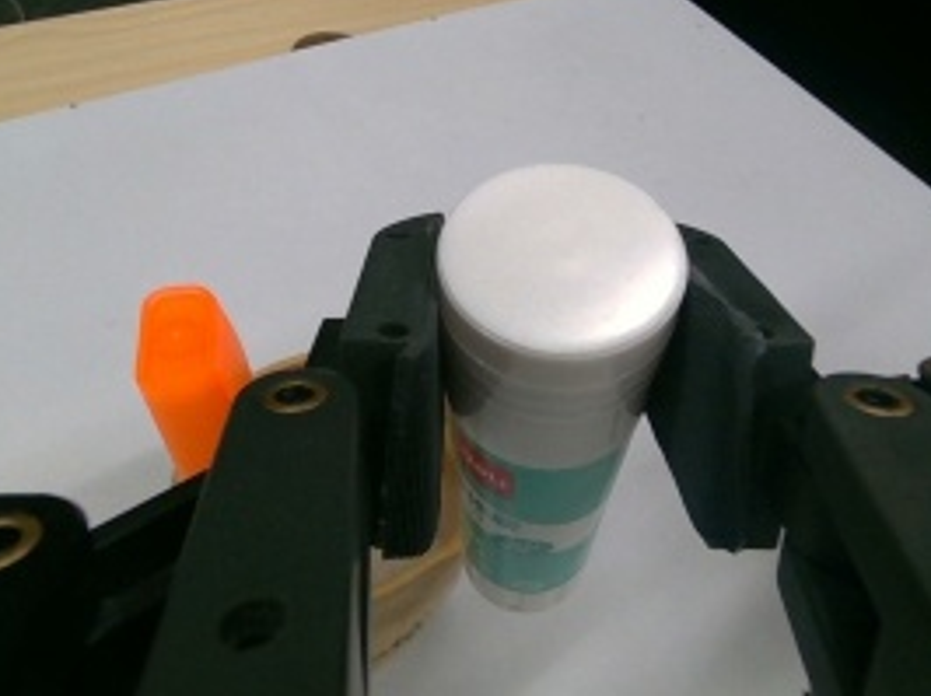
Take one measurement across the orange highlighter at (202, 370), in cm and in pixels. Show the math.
Physical size ≈ 1.8 cm
Endpoints: (145, 395), (242, 354)
Size in the image = √((242 - 145)² + (395 - 354)²) = 105 px
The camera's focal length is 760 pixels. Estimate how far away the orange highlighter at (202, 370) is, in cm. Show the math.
Distance from the camera = focal length · physical size / size in the image = 760 · 1.8 / 105 = 13.0 cm
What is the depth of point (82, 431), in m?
0.251
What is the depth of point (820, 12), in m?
0.846
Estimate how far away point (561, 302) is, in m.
0.090
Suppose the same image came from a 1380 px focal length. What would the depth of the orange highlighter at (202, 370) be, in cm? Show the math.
Distance from the camera = focal length · physical size / size in the image = 1380 · 1.8 / 105 = 23.7 cm
